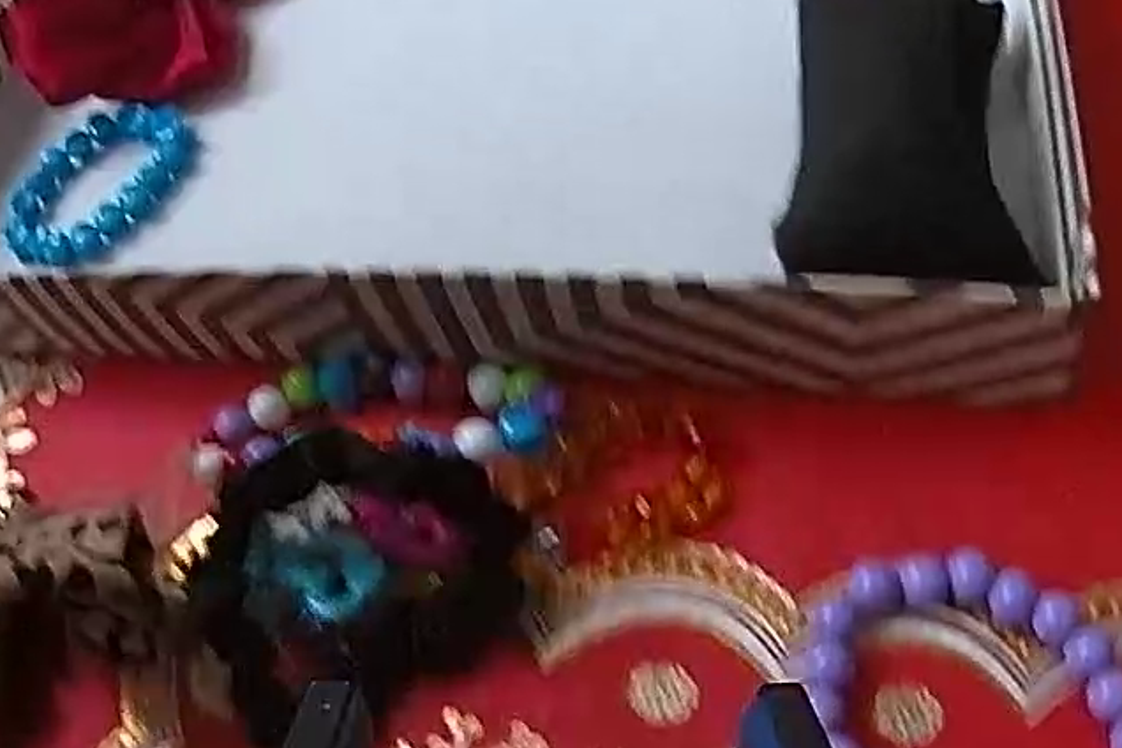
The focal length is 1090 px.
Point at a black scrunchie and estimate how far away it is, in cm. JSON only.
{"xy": [415, 634], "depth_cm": 20.3}
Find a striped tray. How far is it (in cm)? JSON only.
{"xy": [895, 339], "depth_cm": 19.4}
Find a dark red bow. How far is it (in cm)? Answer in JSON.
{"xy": [159, 44], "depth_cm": 32.4}
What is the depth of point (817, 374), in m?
0.210
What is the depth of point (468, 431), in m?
0.212
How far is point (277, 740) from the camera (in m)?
0.199
